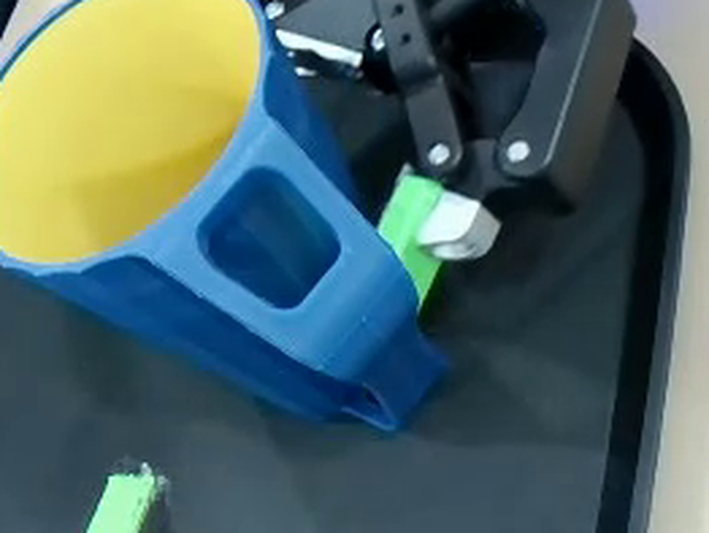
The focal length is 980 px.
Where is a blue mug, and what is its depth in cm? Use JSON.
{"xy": [152, 160], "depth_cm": 23.4}
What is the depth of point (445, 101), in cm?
22.4
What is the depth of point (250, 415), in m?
0.286
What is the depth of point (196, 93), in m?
0.230
